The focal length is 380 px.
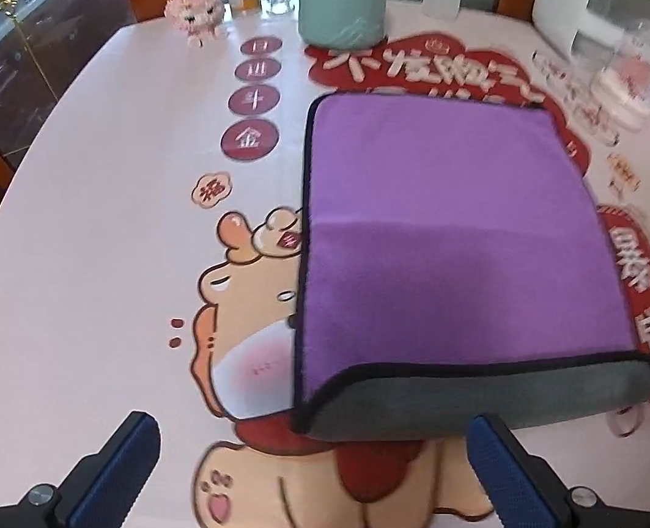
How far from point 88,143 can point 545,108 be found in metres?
0.554

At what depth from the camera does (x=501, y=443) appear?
0.285ft

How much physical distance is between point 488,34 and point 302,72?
34.9 centimetres

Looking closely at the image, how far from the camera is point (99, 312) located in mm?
256

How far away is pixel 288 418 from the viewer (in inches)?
8.68

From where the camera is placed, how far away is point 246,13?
508 millimetres

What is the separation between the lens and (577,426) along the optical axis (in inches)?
8.39

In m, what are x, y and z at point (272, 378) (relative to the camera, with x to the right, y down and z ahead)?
(-0.034, 0.074, 0.233)

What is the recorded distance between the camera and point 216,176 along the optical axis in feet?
1.051

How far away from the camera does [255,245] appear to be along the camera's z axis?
28.3 centimetres

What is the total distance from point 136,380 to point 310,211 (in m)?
0.182

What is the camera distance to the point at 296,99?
1.235 feet

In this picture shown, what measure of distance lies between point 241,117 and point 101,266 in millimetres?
201

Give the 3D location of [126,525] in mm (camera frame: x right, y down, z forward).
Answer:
(-132, 170, 179)

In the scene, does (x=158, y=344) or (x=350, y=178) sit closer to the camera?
(x=158, y=344)

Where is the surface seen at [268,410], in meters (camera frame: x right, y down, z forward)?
(-0.036, 0.092, 0.223)

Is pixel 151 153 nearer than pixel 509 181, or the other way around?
pixel 509 181

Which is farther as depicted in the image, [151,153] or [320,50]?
[320,50]

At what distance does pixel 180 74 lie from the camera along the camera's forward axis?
1.365ft

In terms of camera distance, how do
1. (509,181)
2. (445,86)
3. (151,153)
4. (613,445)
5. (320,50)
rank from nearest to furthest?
1. (613,445)
2. (509,181)
3. (151,153)
4. (445,86)
5. (320,50)

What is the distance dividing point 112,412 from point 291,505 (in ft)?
0.460

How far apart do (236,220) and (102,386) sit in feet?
0.542

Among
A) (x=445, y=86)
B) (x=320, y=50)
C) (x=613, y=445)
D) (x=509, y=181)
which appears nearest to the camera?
(x=613, y=445)
